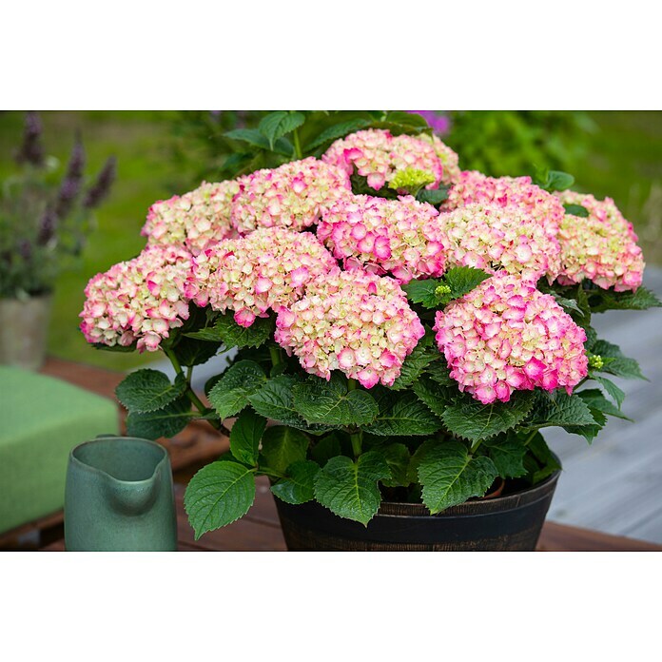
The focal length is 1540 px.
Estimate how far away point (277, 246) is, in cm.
193.6
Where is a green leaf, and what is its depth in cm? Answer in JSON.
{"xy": [486, 416], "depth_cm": 190.6}
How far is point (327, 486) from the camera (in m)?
1.952
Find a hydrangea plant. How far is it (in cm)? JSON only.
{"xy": [371, 321], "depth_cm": 185.3}
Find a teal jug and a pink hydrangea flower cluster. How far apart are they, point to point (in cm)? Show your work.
Teal jug: pixel (120, 497), depth ≈ 196.2 cm
Pink hydrangea flower cluster: pixel (351, 326), depth ≈ 185.7 cm
Offset in the image plane ≈ 36.4 cm
Depth offset = 196.2 - 185.7 = 10.5 cm
Straight-line distance = sqrt(offset in the image plane^2 + depth offset^2) = sqrt(36.4^2 + 10.5^2) = 37.9 cm
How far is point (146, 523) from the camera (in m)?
2.002
